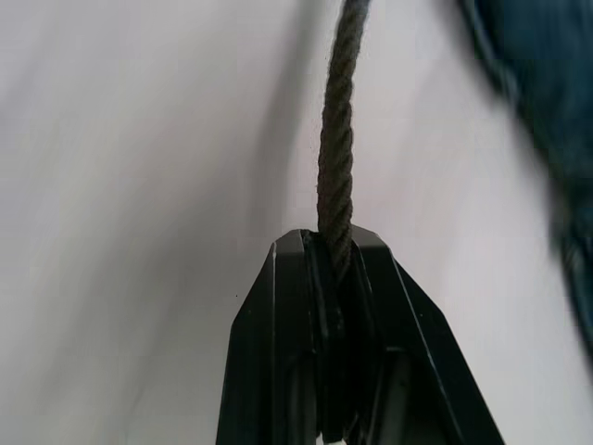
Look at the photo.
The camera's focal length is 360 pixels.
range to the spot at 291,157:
12.7 cm
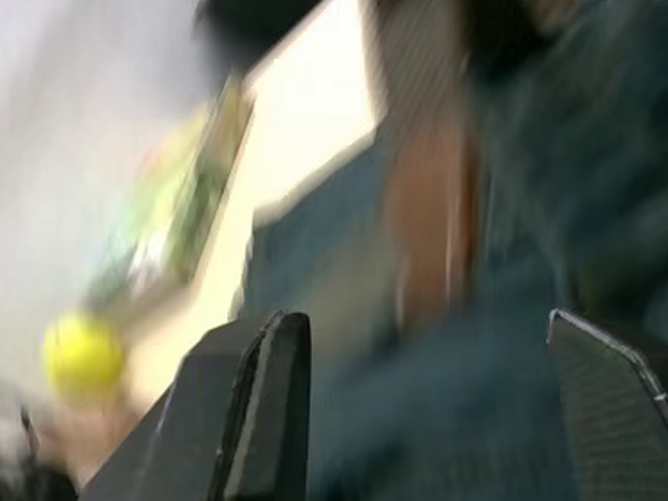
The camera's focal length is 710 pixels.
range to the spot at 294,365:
7.7 cm
